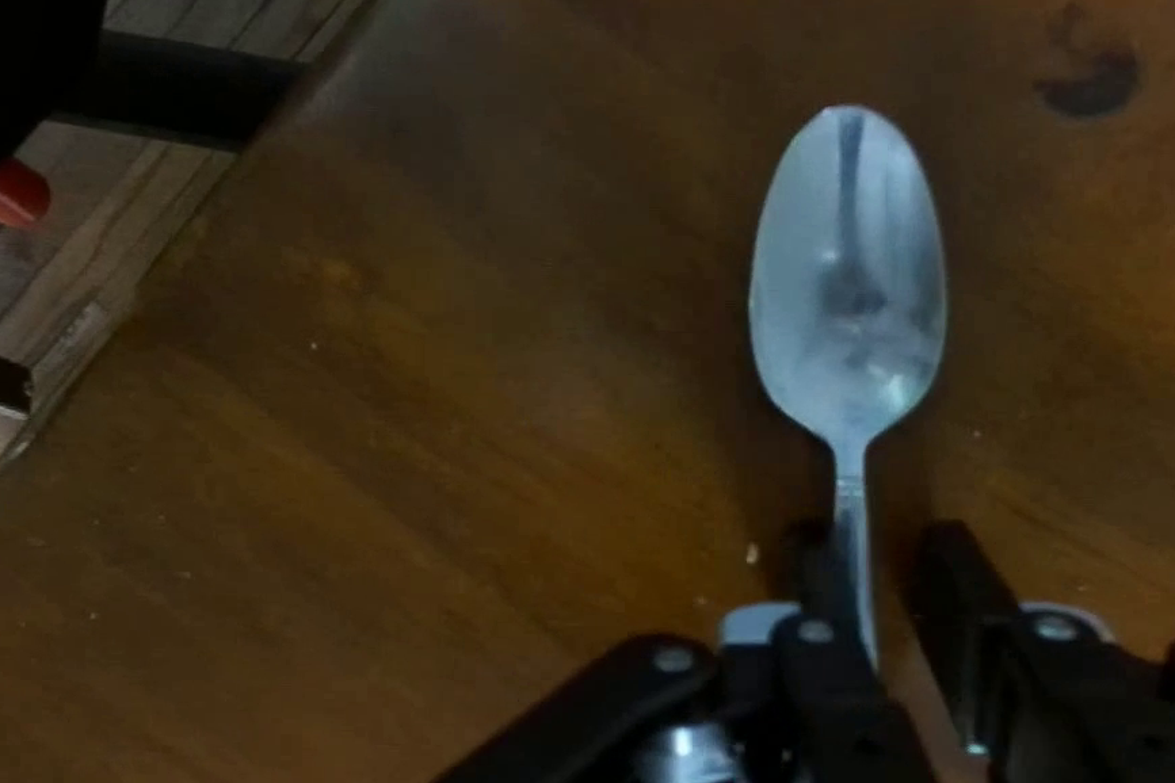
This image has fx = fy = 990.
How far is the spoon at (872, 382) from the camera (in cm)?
16.6
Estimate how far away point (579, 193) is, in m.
0.181
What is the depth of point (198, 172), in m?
0.984
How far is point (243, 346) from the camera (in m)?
0.178
